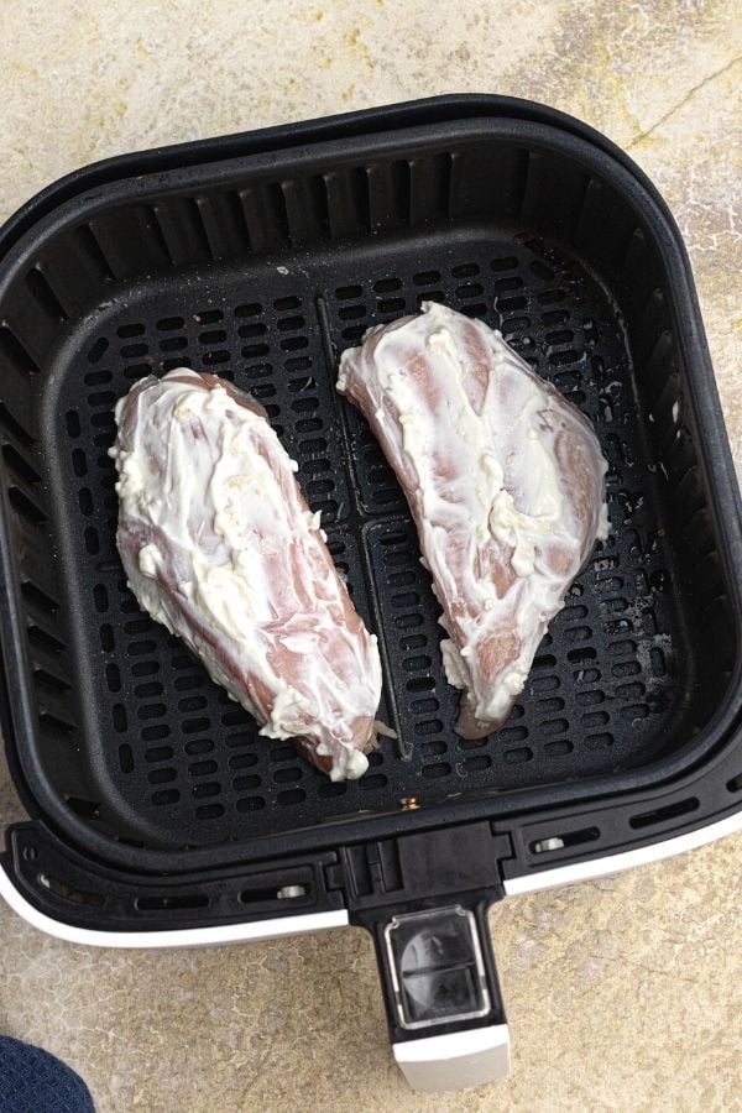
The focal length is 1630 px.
Is the point at (150, 776) farther from the camera than the white plastic handle at (455, 1059)? Reply YES or NO.
YES.

Would you say the perforated basket bottom or the air fryer handle at (443, 996) is farther from the camera?
The perforated basket bottom.

What is the direct line distance between the white plastic handle at (455, 1059) and the perforated basket bottom at (371, 539)? A rough figure will do.
Around 21 cm.

How far does the camera sit from the raw chicken breast at (482, 489)? A rough figure will do.
Around 62 cm.

Looking at this photo, what's the depth of the point at (291, 219)? A rough figure will do.
Around 63 cm.

